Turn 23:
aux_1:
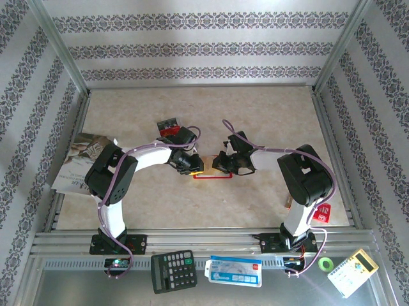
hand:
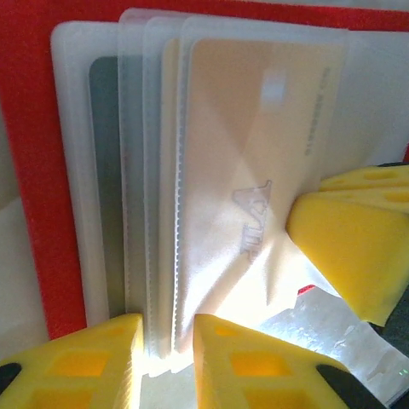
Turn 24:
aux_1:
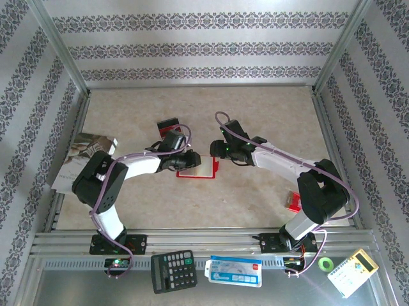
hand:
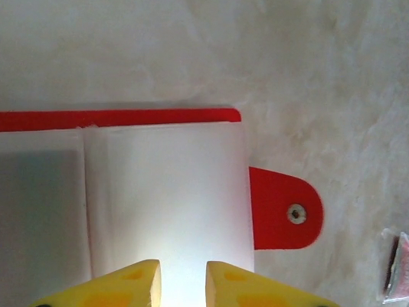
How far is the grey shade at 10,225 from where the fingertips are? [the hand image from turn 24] 53 mm
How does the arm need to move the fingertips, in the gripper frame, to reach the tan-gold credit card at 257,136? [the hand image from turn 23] right 22 mm, then up 51 mm, then forward 15 mm
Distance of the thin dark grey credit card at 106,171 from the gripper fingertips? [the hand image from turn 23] 50 mm
